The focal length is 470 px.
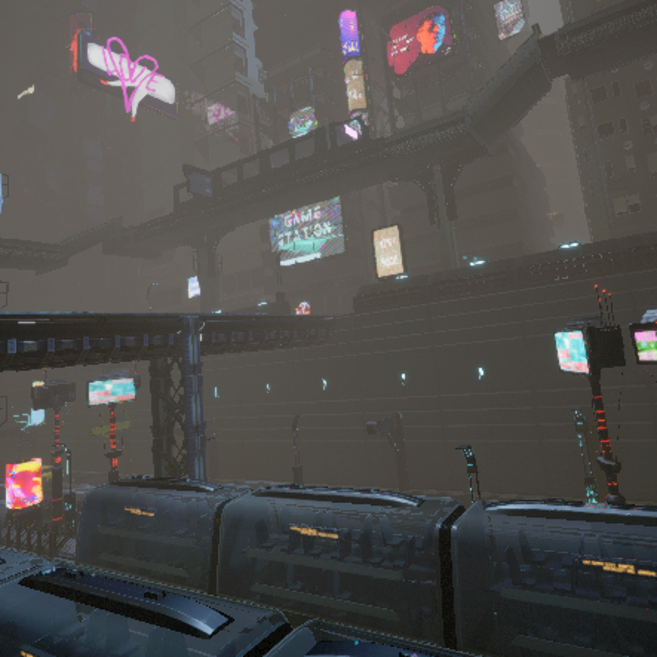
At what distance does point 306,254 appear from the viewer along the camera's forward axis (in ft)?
165

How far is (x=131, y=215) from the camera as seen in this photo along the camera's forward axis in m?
81.2

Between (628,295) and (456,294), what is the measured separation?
1007 cm

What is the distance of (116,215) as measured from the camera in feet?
260

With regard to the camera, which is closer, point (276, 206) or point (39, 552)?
point (39, 552)

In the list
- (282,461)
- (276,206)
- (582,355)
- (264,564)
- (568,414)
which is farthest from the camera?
(276,206)

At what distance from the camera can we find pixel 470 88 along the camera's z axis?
38.0 metres

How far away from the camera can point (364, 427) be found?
113 feet

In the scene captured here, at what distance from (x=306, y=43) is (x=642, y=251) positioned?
145 ft

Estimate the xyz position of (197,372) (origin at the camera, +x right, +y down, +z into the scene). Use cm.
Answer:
(-652, 211, 2554)

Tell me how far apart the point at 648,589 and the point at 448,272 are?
22437 millimetres

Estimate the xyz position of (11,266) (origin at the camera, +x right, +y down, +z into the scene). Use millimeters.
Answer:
(-28235, -5942, 45613)

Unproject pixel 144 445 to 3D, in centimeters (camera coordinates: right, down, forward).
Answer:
(-1717, 1078, 4894)

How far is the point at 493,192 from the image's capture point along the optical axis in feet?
127

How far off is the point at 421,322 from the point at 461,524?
19.7m

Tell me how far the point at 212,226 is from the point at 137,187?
4141 centimetres

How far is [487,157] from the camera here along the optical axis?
132 feet

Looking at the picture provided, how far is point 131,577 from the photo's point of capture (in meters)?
19.6

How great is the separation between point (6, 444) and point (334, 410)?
163ft

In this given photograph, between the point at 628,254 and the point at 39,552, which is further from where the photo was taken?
the point at 39,552

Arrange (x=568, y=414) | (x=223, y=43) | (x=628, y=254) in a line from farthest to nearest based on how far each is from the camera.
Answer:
(x=223, y=43) → (x=568, y=414) → (x=628, y=254)

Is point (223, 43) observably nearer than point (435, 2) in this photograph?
No

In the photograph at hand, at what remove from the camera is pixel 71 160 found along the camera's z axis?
262ft
